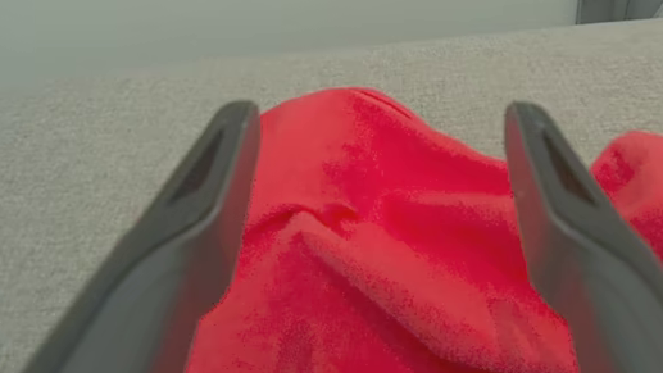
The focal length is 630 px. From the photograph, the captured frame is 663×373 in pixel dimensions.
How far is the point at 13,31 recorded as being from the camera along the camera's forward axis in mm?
634

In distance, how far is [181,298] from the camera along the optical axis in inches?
3.07

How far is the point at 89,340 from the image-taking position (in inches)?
2.72

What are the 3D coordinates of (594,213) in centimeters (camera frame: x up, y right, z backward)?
(-0.3, 3.4, -8.0)

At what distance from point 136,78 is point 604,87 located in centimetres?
22.3

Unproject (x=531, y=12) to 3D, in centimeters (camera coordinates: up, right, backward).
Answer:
(17.1, 19.7, -58.9)

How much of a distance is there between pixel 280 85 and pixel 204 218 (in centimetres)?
22.2

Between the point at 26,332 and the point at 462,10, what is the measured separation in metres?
0.493

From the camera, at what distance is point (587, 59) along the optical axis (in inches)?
11.24

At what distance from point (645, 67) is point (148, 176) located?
0.734ft

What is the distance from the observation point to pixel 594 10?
1.923 feet

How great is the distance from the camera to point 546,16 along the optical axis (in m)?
0.593

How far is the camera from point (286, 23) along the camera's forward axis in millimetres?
611

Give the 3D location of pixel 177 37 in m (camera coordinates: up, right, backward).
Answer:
(0.152, -0.157, -0.630)

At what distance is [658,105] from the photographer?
251 millimetres

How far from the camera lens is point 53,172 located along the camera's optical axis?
0.266 metres
